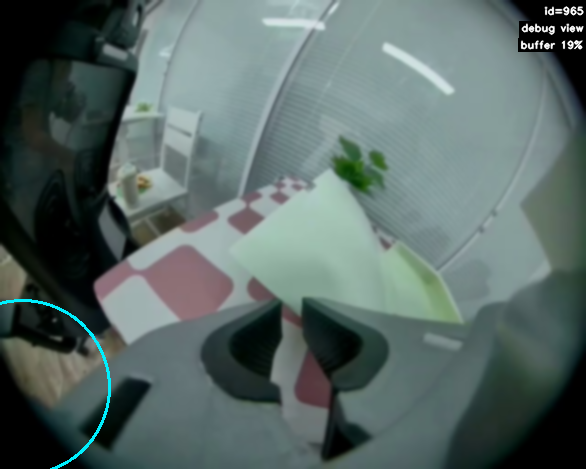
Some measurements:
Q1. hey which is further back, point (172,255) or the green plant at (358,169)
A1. the green plant at (358,169)

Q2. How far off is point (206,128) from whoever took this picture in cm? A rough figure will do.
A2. about 57 centimetres

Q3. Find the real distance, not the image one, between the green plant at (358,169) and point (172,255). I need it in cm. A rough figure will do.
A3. about 47 centimetres

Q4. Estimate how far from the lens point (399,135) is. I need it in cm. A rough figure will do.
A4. about 37 centimetres

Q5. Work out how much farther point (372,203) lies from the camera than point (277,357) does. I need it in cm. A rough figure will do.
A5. about 42 centimetres

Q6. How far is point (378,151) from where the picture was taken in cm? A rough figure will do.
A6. about 42 centimetres

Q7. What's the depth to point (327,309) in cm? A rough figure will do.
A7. about 8 centimetres

